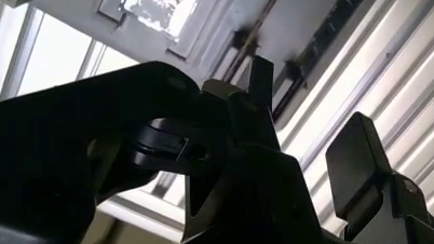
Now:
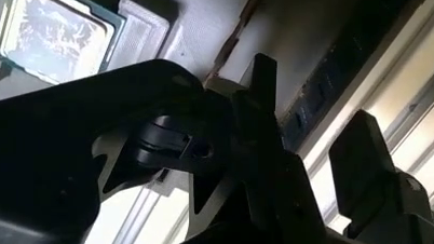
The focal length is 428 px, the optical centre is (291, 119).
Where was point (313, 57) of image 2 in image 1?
[322, 14]
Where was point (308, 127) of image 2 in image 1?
[318, 56]
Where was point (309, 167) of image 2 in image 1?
[316, 95]
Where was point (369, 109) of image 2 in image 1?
[358, 53]
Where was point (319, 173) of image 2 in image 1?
[323, 100]
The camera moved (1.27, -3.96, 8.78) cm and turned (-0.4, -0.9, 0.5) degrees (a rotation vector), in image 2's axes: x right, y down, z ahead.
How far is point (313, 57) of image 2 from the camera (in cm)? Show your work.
In image 1: (322, 14)
Lens distortion: small
With the camera's turn undone = (322, 14) rotated by (0.4, 0.9, -0.5) degrees = (328, 10)
Parallax in y = 10 - 57 = -47 px
Pixels from centre = 10 - 119 = -109 px
Depth = (focal length * move down - pixels from centre * move ahead) / parallax = (428 * (-3.96) - (-109) * 8.78) / (-47) = (-1694.88 - (-957.02)) / (-47) = -737.86 / (-47) = 15.7 cm
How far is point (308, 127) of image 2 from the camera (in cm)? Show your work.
In image 1: (318, 56)
Lens distortion: small
With the camera's turn undone = (318, 56) rotated by (0.4, 0.9, -0.5) degrees = (324, 53)
Parallax in y = 53 - 127 = -74 px
Pixels from centre = 53 - 119 = -66 px
Depth = (focal length * move down - pixels from centre * move ahead) / parallax = (428 * (-3.96) - (-66) * 8.78) / (-74) = (-1694.88 - (-579.48)) / (-74) = -1115.4 / (-74) = 15.1 cm
